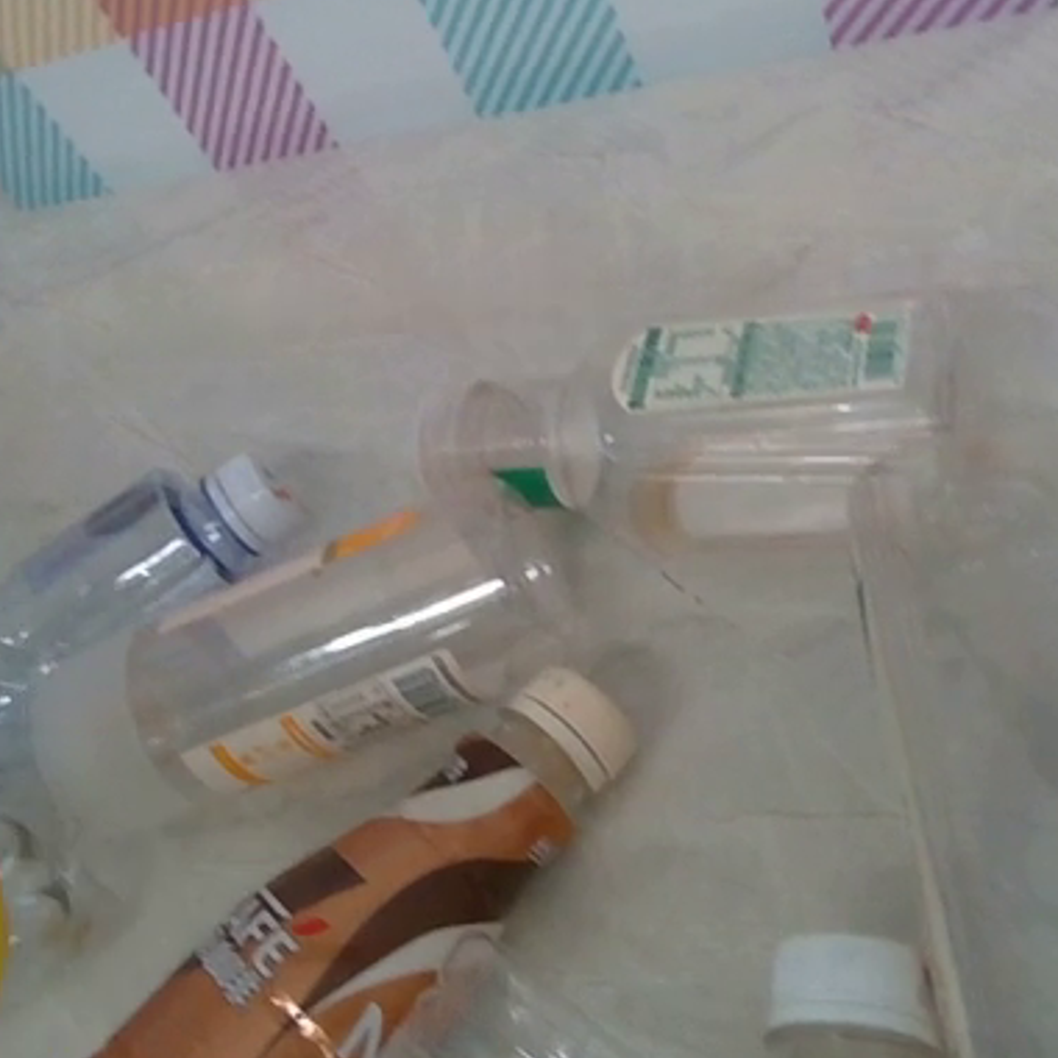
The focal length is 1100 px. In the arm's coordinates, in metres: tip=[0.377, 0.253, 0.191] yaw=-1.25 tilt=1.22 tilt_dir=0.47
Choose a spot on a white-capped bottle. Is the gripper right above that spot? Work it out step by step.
White-capped bottle: pixel (839, 998)
Where the gripper would land: below the picture
Error right in the picture ≈ 0.004 m
Error up in the picture ≈ 0.026 m
Picture right, in the arm's axes = (cos(yaw), sin(yaw)) = (cos(-1.25), sin(-1.25)) = (0.315, -0.949)
Picture up, in the arm's axes = (-sin(yaw), cos(yaw)) = (0.949, 0.315)
Move = error right × picture right + error up × picture up = 0.004 × (0.315, -0.949) + 0.026 × (0.949, 0.315) = (0.026, 0.004) m
Target = tip + move = (0.377, 0.253) + (0.026, 0.004) = (0.403, 0.257) m
Length of the move = √(0.026² + 0.004²) = 0.026 m
Lined up (within 0.02 m)? 0.026 ≥ 0.02, so no
